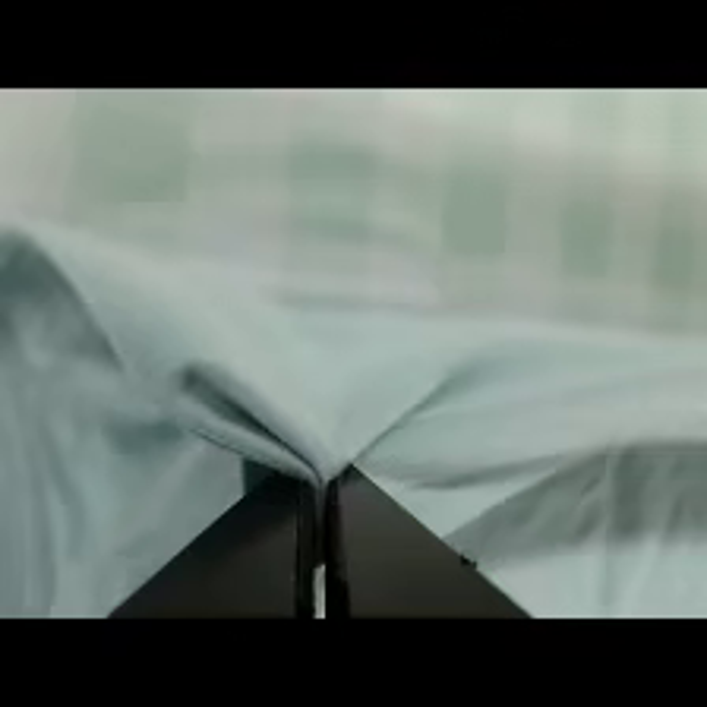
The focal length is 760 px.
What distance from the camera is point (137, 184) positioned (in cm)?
23.9
